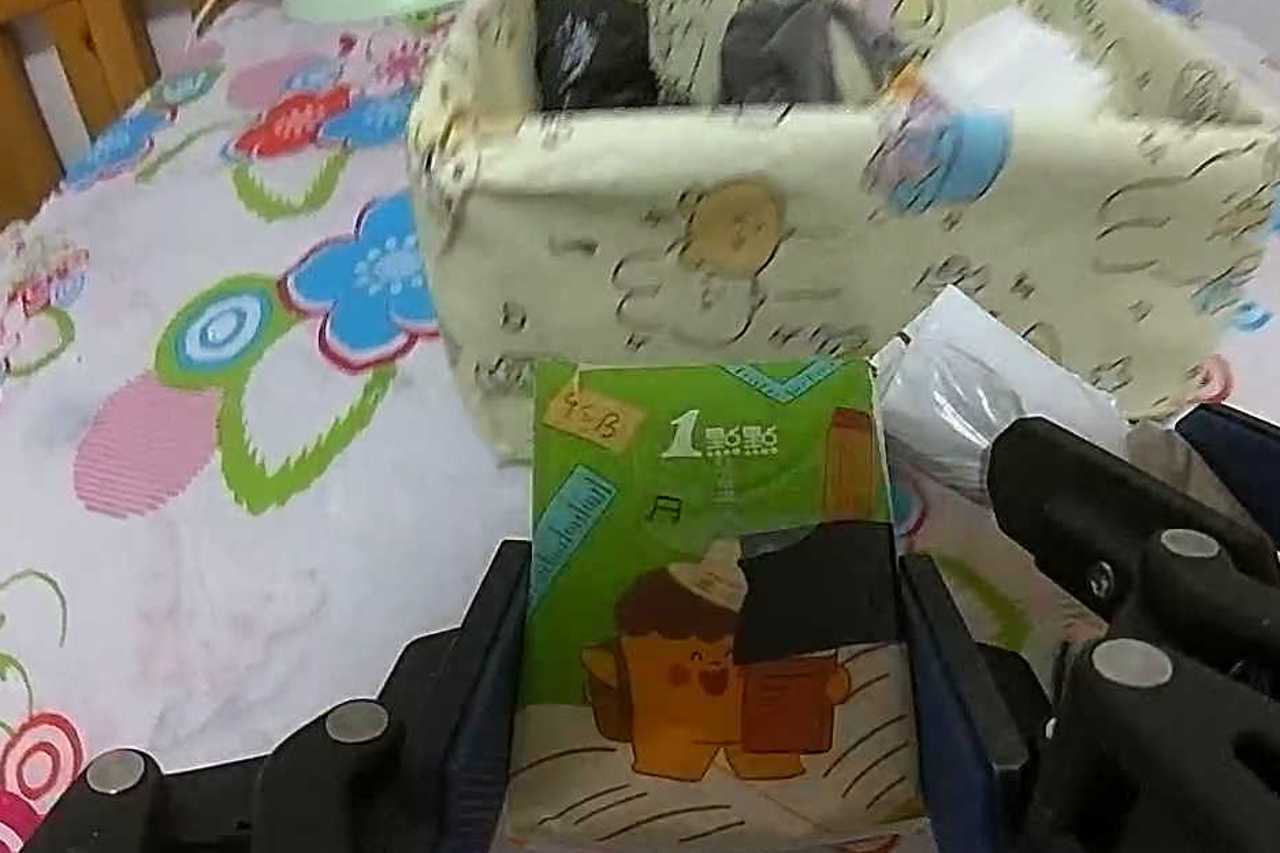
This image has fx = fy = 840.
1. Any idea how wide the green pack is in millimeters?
47
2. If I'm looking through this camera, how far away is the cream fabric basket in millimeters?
156
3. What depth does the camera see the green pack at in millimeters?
102
